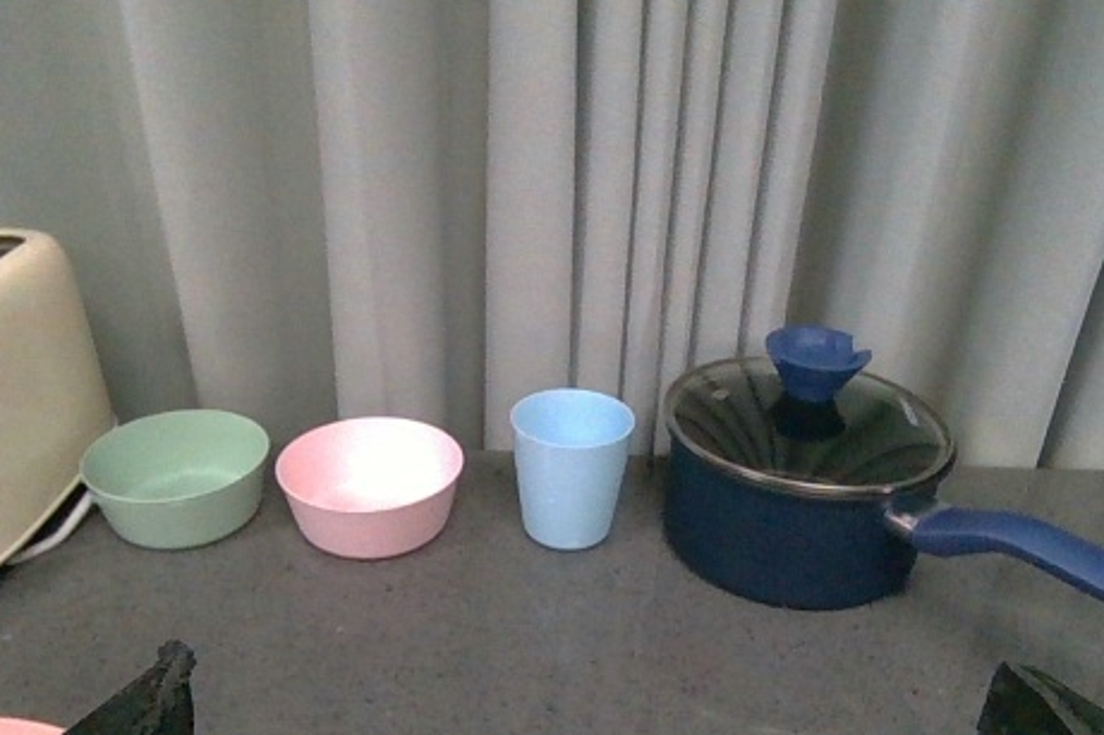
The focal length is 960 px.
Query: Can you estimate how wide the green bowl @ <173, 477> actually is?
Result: 111 mm.
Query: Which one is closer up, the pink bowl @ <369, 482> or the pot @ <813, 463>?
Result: The pot.
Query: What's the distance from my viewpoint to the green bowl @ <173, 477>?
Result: 653 mm.
